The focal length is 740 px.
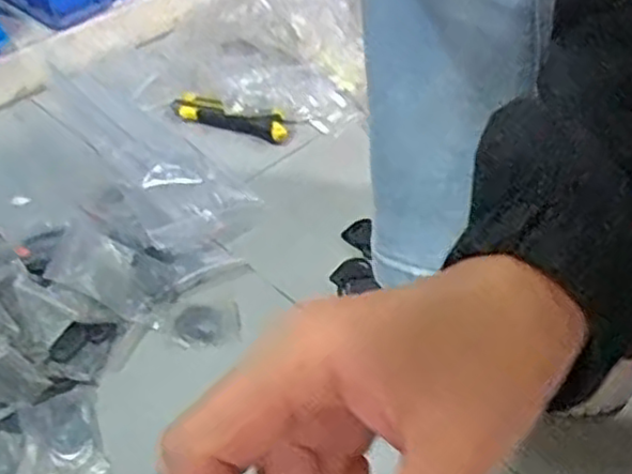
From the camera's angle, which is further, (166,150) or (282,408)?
(166,150)

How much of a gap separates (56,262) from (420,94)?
36.3 cm

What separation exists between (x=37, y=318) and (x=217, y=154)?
25.3cm

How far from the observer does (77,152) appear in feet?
3.07

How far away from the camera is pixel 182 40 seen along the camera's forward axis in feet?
3.17

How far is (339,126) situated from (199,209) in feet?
0.66

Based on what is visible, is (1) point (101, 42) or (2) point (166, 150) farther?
(1) point (101, 42)

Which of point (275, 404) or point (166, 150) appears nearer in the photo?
point (275, 404)

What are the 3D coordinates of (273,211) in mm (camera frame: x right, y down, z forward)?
(-40, -23, 783)

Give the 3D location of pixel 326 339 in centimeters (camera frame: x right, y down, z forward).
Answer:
(0.3, 2.4, 17.0)

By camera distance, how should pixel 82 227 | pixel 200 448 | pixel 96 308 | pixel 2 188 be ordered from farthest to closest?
pixel 2 188 > pixel 82 227 > pixel 96 308 > pixel 200 448

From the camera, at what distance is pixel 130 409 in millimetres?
624

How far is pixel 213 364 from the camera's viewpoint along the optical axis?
2.174 feet

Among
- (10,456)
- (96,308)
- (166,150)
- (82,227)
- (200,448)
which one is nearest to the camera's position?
(200,448)

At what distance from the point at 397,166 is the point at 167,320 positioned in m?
0.28

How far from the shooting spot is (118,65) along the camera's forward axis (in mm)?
955

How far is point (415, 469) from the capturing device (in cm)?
16.3

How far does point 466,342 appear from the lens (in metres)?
0.18

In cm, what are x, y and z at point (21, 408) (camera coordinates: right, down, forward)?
(-22.6, 13.7, 60.4)

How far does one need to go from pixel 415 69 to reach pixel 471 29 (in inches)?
1.99

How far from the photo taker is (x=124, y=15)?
0.94 meters

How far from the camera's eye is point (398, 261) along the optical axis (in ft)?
1.66

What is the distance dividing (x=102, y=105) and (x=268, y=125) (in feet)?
0.74
